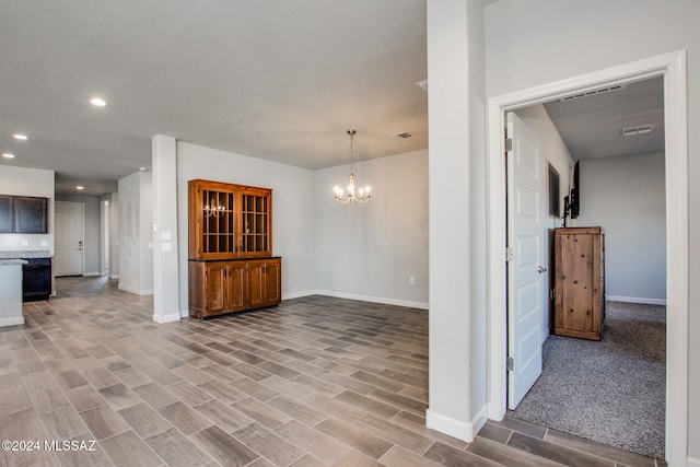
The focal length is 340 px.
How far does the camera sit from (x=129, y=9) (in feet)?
7.12

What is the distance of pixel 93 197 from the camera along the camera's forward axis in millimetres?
10773

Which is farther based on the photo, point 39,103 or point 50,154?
point 50,154

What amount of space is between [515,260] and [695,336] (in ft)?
3.01

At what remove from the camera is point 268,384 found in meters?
2.70

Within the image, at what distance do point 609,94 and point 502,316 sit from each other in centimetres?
275

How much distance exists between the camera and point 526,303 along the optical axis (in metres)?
2.52

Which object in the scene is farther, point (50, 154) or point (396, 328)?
point (50, 154)

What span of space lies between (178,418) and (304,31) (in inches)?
110

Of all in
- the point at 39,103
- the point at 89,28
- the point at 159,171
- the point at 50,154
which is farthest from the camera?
the point at 50,154

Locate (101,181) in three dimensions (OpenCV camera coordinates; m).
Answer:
(-6.12, -1.29, 8.27)

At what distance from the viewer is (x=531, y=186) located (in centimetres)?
267

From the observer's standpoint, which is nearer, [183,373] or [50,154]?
[183,373]

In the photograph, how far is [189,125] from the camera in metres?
4.35

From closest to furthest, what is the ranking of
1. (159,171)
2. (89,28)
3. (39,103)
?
(89,28), (39,103), (159,171)

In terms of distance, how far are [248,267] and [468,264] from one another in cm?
421

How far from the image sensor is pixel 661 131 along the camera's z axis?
4.66 m

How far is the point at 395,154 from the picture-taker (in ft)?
19.5

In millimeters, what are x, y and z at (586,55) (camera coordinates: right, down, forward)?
(1308, -985, 1856)

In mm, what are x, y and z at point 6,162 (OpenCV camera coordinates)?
(-6360, -1314, 6215)

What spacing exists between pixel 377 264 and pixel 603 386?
12.9 feet

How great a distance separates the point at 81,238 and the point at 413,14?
12.1m

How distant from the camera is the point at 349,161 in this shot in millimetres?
6430
